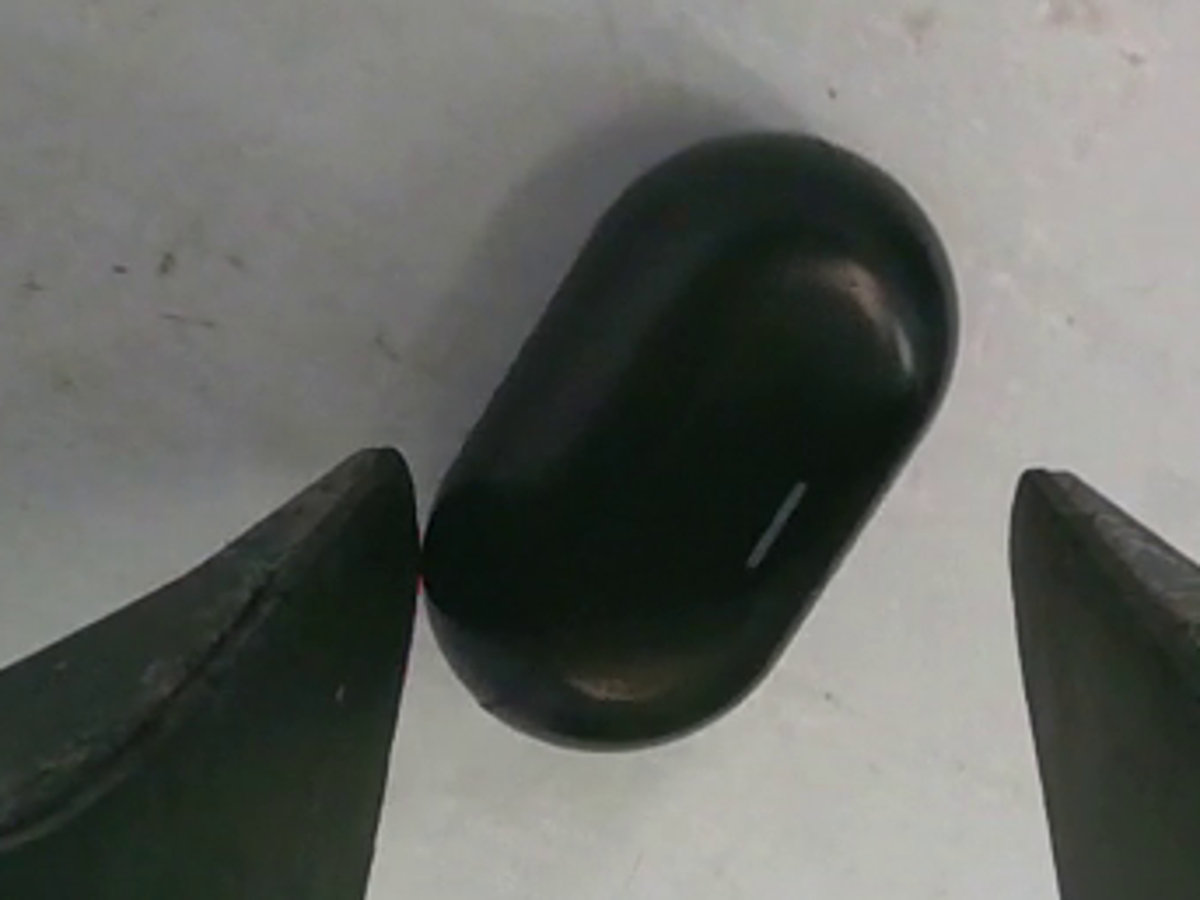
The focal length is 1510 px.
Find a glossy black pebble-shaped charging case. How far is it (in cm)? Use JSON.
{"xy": [711, 404], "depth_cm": 14.2}
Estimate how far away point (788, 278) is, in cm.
14.1
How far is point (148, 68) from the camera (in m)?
0.145
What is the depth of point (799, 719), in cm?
18.0
